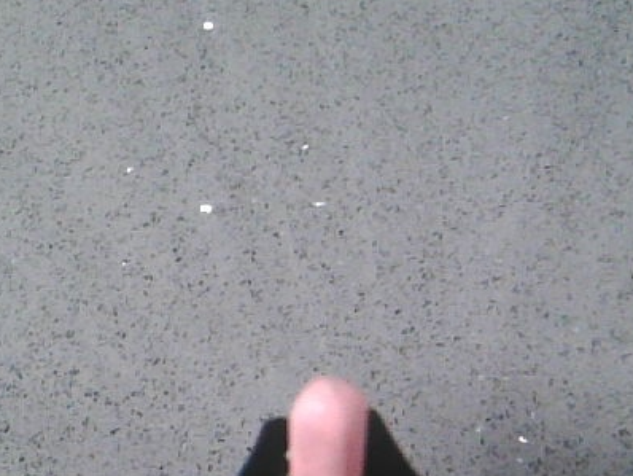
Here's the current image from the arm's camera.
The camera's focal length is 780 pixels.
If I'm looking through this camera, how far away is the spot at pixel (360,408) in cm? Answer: About 9.0 cm
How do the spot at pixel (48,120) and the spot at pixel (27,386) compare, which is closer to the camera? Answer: The spot at pixel (27,386)
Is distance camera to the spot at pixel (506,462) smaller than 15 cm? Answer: No
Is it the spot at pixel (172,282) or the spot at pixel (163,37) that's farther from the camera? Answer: The spot at pixel (163,37)
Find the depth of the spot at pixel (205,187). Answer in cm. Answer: About 36.5 cm
